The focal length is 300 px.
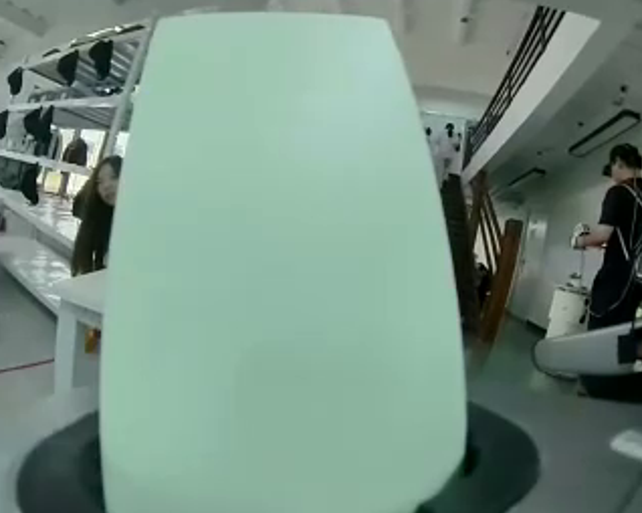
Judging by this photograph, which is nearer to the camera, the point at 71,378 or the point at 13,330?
the point at 71,378

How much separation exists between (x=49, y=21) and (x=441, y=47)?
8250mm

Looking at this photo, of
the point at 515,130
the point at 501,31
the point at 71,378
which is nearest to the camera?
the point at 71,378

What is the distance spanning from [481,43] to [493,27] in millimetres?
709

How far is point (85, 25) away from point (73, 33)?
0.273 m

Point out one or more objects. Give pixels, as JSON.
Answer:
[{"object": "panel", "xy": [283, 316]}]

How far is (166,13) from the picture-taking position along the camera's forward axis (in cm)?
181.3

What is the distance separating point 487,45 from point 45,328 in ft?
31.393

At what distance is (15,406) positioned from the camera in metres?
0.820

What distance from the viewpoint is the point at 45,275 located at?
68.05 inches

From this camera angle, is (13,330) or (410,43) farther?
(410,43)

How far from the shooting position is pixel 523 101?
294.5cm

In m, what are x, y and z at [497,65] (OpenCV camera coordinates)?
(4.556, -4.529, 6.325)

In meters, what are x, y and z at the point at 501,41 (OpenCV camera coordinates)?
(4.650, -5.048, 6.006)

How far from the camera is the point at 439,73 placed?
6.761 meters

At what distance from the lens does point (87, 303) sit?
0.485 meters

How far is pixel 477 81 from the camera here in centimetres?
657.7

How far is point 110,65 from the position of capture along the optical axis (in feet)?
4.206
